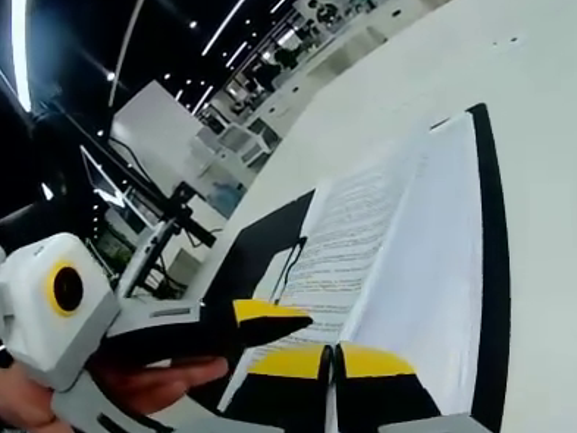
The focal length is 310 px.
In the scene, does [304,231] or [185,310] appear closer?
[185,310]

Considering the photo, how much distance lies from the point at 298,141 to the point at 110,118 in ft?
15.48

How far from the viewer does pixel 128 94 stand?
4.51m

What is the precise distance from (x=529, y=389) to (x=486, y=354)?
0.03 m

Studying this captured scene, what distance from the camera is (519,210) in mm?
153

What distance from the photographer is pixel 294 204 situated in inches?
18.72

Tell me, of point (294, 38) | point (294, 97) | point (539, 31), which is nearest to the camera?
point (539, 31)

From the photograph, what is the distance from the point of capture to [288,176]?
60.4cm

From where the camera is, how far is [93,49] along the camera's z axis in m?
2.87

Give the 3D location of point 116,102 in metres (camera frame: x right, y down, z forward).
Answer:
(-2.874, -1.829, 4.295)

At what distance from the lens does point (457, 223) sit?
0.18 m

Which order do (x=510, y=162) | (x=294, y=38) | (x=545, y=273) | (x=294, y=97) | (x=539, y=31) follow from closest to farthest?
(x=545, y=273) → (x=510, y=162) → (x=539, y=31) → (x=294, y=97) → (x=294, y=38)

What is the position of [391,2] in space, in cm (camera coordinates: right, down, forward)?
(85.2, -191.1, 216.4)

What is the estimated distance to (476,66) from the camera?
304 millimetres

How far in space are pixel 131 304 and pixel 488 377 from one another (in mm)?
217

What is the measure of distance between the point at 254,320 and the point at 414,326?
0.10 meters

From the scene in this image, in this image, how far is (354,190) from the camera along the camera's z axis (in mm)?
328

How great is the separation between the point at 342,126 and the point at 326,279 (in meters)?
0.38

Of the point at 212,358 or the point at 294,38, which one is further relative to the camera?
the point at 294,38

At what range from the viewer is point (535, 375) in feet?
0.30

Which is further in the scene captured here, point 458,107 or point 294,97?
point 294,97

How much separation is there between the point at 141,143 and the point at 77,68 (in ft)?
5.17

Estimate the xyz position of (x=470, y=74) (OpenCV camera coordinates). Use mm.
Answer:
(221, -178, 307)
